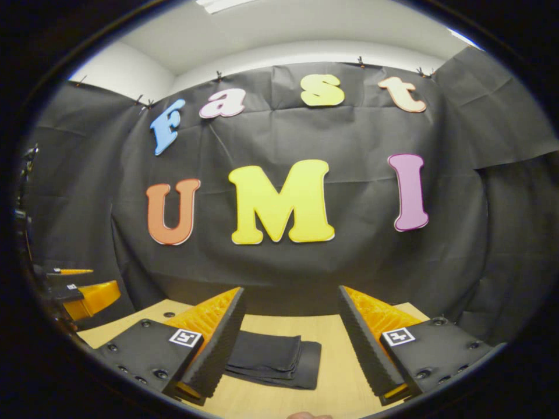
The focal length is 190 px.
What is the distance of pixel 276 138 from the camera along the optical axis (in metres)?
0.72

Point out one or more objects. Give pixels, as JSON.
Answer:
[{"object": "jeans", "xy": [272, 358]}]

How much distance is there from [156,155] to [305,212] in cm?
85.2

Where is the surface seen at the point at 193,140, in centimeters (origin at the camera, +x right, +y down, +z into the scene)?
(-41.7, -37.3, 77.3)

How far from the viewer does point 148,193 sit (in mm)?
767

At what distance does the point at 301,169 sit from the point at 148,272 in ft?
3.00

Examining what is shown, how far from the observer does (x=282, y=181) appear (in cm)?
69.5

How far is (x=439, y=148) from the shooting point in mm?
575

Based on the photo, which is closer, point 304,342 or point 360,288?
point 304,342

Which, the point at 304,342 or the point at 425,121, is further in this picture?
the point at 425,121

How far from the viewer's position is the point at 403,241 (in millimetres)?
602

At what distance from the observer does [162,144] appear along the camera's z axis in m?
0.80

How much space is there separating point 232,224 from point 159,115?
0.94 m

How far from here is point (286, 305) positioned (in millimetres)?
669

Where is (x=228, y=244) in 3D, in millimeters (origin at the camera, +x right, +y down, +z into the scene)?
(-196, 152, 688)

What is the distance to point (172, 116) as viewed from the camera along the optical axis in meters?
0.81

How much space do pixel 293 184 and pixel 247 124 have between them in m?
0.38
